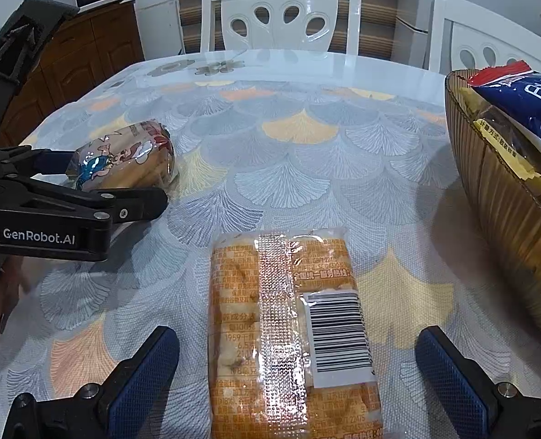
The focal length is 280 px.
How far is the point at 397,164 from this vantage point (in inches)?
6.89

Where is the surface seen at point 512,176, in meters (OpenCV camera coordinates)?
(0.069, -0.015, 0.059)

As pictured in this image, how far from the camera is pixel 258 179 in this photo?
6.69 inches

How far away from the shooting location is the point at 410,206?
0.15m

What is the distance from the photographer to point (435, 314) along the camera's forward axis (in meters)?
0.10

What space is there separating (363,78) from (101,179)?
325 millimetres

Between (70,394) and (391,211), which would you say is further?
(391,211)

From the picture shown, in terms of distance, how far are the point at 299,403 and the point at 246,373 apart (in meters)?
0.02

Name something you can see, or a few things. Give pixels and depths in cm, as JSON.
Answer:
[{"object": "orange cake packet", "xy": [288, 337], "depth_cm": 8.4}]

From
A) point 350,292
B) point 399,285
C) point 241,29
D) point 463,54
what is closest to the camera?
point 350,292

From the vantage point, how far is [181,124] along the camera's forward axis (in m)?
0.23

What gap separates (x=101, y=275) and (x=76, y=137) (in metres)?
0.21

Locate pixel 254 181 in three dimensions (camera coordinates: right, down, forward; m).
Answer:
(-0.010, -0.023, 0.169)

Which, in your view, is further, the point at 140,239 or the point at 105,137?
the point at 105,137

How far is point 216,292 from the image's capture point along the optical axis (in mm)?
98

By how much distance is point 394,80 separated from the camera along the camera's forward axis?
331 millimetres

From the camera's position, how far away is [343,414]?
0.07 m

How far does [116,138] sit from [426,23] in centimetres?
102.5
